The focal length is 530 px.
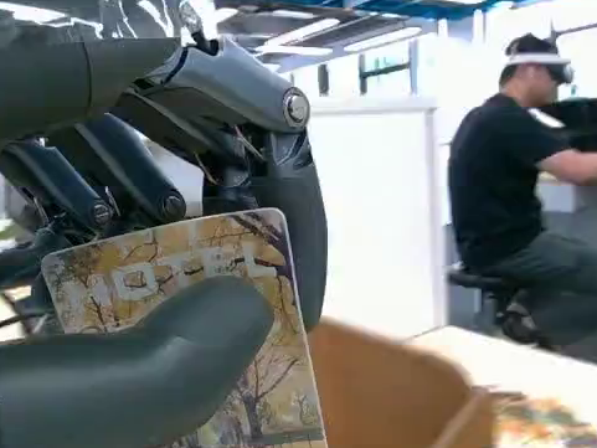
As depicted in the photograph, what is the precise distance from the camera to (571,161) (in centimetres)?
169.8

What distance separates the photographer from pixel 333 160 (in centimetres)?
46.6

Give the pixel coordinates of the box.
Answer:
(402, 423)

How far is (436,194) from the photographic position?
0.539m

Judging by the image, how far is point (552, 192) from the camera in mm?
2501

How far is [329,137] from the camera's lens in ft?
1.508

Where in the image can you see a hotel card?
(230, 423)
